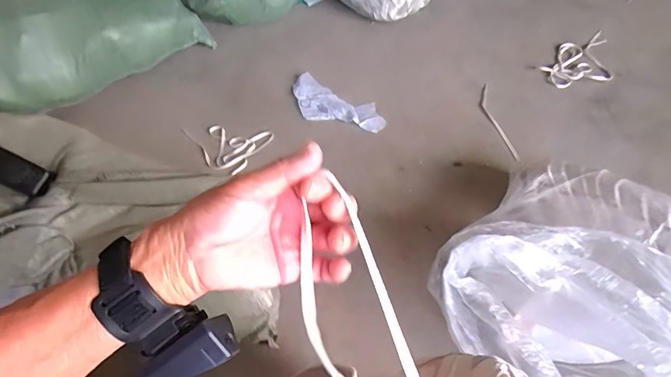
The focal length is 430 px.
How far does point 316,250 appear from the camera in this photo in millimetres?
301

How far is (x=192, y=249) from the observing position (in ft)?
0.881

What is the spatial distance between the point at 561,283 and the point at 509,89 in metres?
0.669

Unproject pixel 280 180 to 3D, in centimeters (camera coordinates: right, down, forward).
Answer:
(-3.5, -0.5, 26.9)

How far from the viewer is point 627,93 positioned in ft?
3.482

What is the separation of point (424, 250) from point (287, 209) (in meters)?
0.576

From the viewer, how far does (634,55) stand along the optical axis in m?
1.123

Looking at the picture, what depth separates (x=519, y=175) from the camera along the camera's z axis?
805 mm

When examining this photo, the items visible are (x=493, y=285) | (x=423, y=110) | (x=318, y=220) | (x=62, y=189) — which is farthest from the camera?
(x=423, y=110)

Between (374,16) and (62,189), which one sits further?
(374,16)

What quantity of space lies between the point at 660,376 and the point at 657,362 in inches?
0.59

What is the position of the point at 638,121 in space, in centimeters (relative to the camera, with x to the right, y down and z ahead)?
(72.5, -16.0, 101.8)

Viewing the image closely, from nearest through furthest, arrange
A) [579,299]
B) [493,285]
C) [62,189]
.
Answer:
[579,299]
[493,285]
[62,189]

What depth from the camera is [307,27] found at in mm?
1367

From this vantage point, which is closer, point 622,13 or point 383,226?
point 383,226

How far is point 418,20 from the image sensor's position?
1309mm

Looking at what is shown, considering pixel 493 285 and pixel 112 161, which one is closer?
pixel 493 285

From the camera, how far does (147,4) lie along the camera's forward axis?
120.7cm

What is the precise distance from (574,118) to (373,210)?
1.860 feet

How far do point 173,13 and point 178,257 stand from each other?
1.212 m

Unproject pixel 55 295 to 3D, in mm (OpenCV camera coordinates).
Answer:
(-172, 66, 261)

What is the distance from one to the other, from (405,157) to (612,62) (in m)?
0.634

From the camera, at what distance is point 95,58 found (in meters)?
1.156
